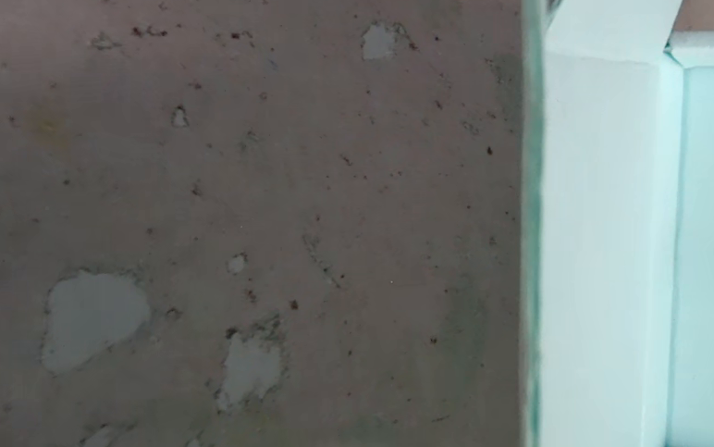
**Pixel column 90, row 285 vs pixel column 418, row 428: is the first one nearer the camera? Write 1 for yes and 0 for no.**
1

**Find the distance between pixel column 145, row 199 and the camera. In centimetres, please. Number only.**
16.4

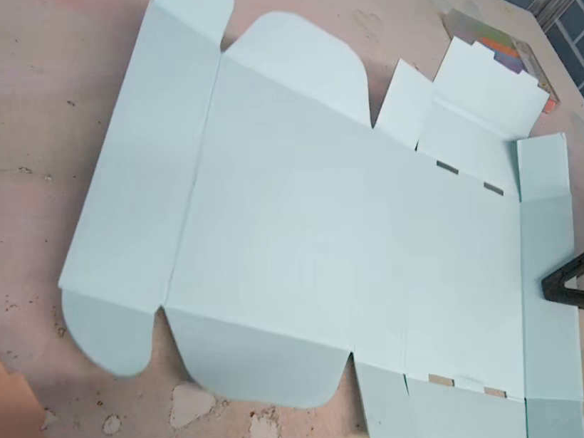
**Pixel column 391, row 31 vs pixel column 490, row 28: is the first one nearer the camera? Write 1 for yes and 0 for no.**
1

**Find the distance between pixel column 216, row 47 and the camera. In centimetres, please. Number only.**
30.5

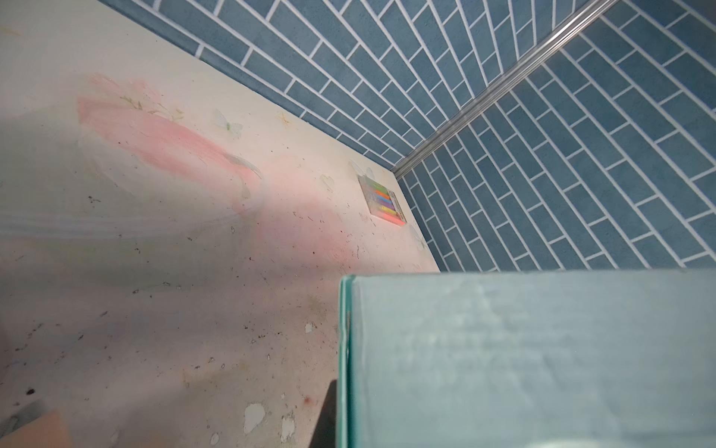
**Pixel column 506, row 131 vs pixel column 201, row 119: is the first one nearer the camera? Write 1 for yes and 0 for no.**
0

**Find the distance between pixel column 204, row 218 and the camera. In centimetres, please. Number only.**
26.8

